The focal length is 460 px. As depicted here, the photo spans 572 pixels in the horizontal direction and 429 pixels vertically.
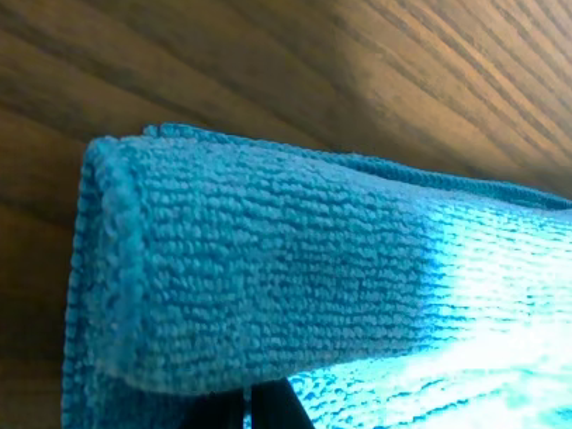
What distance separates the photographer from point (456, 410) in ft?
0.470

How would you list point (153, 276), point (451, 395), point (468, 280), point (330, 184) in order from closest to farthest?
point (153, 276), point (330, 184), point (468, 280), point (451, 395)

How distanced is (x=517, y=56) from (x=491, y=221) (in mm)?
66

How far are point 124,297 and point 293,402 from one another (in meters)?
0.031

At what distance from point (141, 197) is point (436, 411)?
4.56 inches

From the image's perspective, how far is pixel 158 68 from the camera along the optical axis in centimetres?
7.7

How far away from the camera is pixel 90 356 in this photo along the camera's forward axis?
72 mm

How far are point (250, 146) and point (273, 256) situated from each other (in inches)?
0.92

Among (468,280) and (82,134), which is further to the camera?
(468,280)

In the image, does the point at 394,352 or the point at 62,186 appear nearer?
the point at 62,186

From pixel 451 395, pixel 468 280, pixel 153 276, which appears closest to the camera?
pixel 153 276

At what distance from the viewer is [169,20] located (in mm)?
77

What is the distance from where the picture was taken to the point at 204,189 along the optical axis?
7.0 centimetres

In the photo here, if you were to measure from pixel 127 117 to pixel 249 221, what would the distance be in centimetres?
2.8

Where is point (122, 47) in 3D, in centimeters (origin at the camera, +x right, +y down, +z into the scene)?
(-2.7, -2.8, 7.3)

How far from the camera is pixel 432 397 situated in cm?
13.5

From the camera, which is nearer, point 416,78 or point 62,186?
point 62,186

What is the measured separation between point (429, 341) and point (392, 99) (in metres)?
0.059

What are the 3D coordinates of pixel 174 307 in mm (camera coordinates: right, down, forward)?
(-16, 14, 66)

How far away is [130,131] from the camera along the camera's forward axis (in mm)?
76

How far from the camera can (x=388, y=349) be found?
0.099m

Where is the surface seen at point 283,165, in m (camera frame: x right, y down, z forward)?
(-0.001, -0.009, 0.082)

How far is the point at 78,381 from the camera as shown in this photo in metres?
0.073
